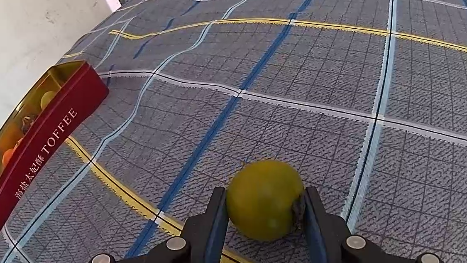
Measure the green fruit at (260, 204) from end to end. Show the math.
Real size ~ 3.6 cm
Endpoints: (250, 238), (273, 160)
Size in the image = sqrt((273 - 250)**2 + (238 - 160)**2) = 81 px
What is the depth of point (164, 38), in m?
0.318
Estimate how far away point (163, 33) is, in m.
0.333
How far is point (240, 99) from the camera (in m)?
0.193
